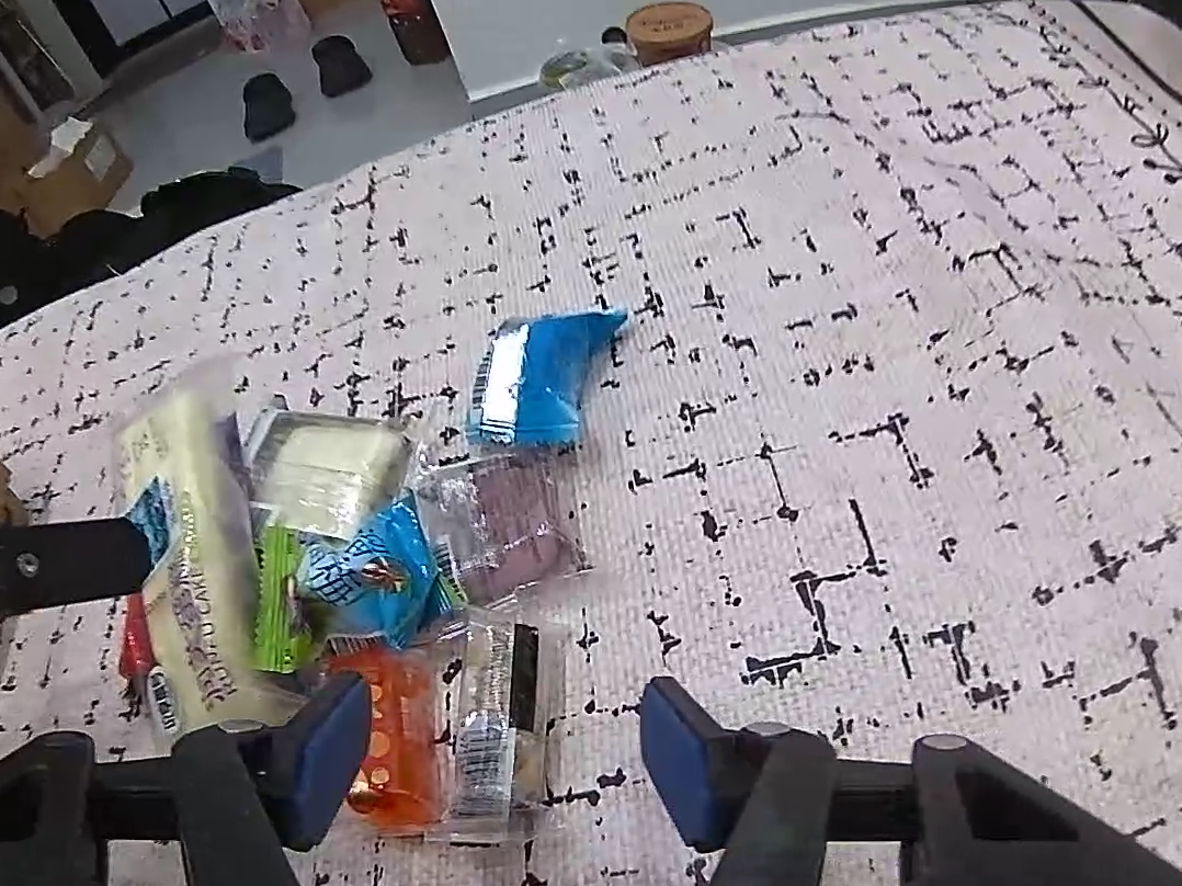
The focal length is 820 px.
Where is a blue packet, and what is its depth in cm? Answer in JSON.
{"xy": [534, 362], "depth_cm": 24.7}
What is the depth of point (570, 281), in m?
0.307
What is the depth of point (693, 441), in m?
0.241
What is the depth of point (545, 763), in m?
0.197
